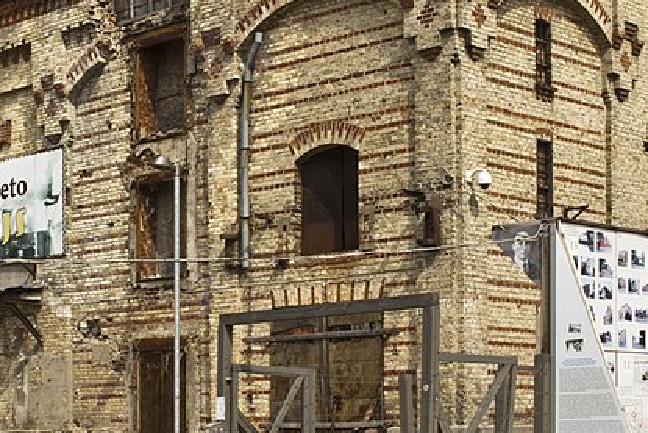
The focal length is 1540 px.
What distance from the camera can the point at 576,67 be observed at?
25556 millimetres

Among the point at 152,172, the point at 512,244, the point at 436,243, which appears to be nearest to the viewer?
the point at 512,244

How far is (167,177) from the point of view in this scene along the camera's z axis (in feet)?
90.1

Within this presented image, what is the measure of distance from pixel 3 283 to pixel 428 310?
15876 mm

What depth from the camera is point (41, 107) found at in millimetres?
29990

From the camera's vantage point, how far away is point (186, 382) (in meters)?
26.7

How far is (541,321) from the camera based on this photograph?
16435mm

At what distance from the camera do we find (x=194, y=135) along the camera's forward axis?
26.7 m

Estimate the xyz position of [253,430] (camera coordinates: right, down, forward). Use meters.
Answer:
(-0.84, 2.54, 18.36)

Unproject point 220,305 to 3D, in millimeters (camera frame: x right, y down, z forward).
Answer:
(-1736, 1499, 25968)

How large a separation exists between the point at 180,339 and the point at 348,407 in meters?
3.90

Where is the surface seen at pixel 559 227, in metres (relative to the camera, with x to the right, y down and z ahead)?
(2.42, 0.11, 16.25)

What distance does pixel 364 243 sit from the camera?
24136 millimetres

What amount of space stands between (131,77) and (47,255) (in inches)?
160

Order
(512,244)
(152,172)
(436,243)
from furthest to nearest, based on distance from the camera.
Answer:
(152,172) → (436,243) → (512,244)

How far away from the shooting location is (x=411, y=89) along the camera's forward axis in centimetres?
2373

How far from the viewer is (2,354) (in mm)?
30473

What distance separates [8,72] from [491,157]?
38.4ft

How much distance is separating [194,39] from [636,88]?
756cm

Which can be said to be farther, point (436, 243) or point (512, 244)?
point (436, 243)

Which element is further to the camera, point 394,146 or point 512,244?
point 394,146

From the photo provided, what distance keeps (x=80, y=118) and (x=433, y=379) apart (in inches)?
588

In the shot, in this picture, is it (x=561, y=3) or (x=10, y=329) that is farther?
(x=10, y=329)
